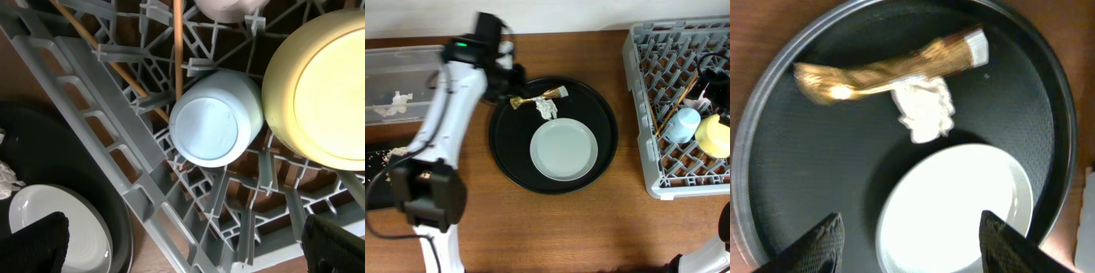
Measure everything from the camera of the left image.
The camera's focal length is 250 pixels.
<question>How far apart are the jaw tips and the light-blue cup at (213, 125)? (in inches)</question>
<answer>about 3.4 in</answer>
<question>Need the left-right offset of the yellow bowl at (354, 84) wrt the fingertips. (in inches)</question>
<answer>right by 4.1 in</answer>
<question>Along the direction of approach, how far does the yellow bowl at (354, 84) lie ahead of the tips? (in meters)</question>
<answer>about 0.079 m</answer>
